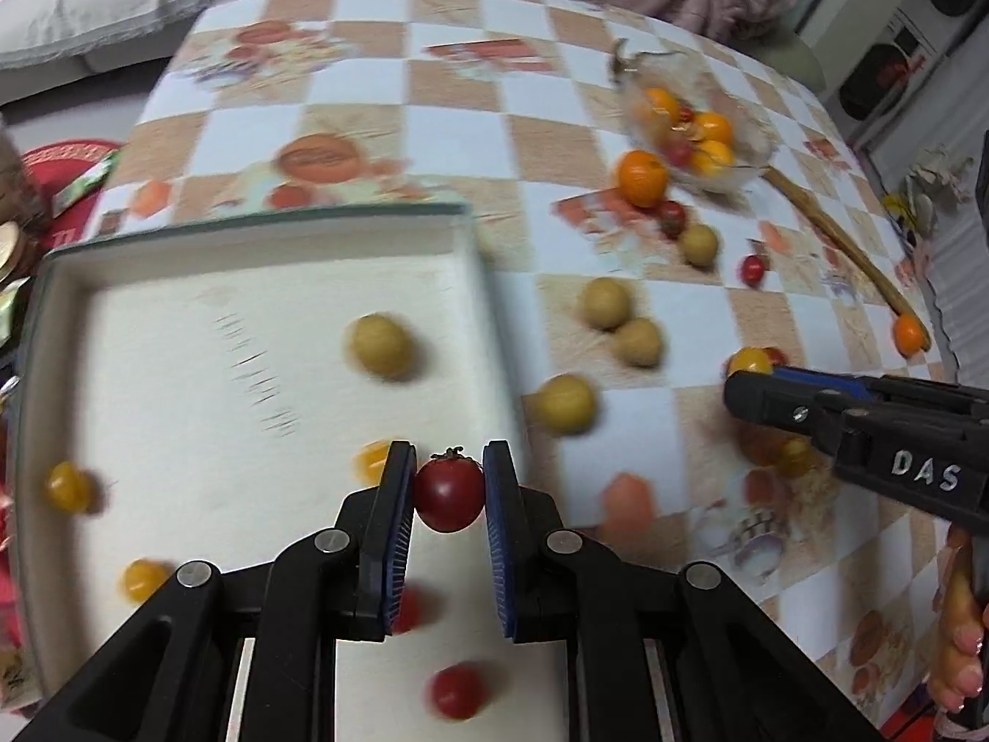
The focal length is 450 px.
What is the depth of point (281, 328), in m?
0.191
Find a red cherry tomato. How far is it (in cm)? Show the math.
Location: (447, 487)
Endpoints: (422, 519), (478, 463)
Size in the image = √((478 − 422)² + (519 − 463)²) = 79 px
Actual size ≈ 2.1 cm
Distance from the camera = focal length × actual size / size in the image = 450 × 2.1 / 79 = 12.0 cm
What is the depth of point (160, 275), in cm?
18.8
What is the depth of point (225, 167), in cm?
22.7
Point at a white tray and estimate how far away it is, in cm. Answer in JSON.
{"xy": [142, 328], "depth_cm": 17.9}
